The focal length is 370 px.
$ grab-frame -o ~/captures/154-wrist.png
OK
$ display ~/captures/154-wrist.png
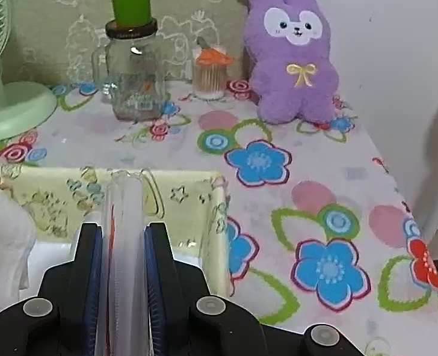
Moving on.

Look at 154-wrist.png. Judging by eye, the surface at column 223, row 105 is 56 cm from the camera.
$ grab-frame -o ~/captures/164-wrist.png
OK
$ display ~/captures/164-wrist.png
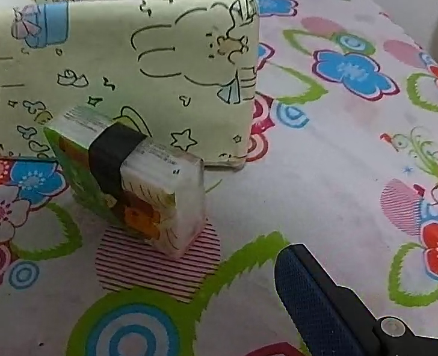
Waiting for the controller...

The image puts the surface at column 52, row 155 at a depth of 19 cm.
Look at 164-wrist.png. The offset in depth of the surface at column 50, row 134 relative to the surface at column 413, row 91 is -14 cm.
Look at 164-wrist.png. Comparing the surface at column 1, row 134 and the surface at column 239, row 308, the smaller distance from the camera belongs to the surface at column 239, row 308.
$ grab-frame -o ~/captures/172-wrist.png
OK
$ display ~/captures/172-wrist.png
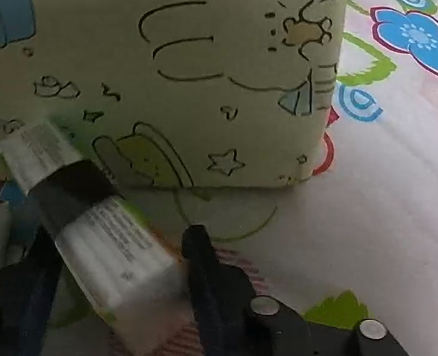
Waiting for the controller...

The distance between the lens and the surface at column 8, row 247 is 13 cm.
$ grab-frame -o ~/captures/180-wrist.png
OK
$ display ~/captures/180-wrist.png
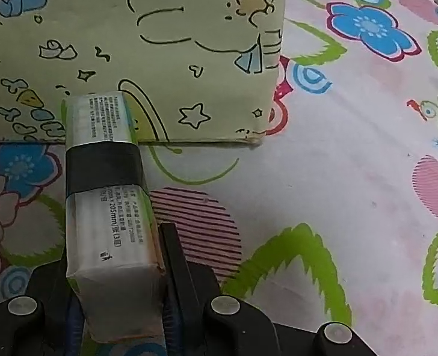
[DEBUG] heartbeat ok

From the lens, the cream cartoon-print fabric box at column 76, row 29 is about 12 cm away.
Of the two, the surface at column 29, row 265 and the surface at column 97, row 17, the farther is the surface at column 29, row 265.
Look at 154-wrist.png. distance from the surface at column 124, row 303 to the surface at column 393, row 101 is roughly 74 cm
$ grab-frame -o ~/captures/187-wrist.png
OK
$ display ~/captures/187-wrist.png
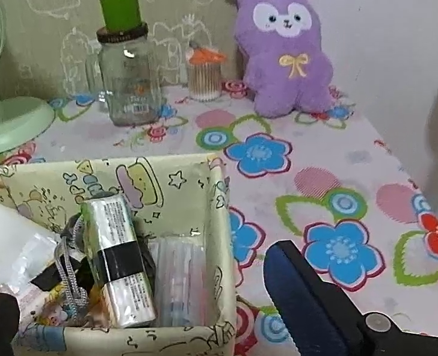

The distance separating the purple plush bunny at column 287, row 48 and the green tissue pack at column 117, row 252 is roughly 41 cm.
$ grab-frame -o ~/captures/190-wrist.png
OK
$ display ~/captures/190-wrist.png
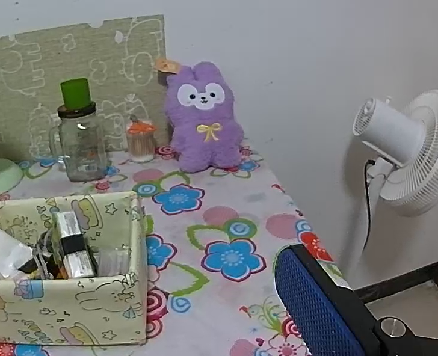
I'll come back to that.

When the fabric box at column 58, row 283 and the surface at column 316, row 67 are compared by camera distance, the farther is the surface at column 316, row 67.
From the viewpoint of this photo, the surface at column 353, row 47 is 81 cm away.
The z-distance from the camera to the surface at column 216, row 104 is 69 cm.
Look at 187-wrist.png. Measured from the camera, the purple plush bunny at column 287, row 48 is 49 cm away.
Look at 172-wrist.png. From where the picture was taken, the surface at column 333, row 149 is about 17 cm away.
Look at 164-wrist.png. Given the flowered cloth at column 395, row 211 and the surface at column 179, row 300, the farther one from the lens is the flowered cloth at column 395, row 211.
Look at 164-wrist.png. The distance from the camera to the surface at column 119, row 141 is 14 cm.
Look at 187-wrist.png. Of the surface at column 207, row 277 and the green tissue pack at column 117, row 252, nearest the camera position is the green tissue pack at column 117, row 252.
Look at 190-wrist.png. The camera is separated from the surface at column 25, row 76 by 67 cm.
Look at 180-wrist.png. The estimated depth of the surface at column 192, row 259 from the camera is 14 cm.
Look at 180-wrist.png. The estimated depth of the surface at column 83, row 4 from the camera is 11 cm.
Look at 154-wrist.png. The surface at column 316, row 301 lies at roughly 31 cm from the camera.
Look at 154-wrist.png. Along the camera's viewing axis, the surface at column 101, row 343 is 9 cm out.
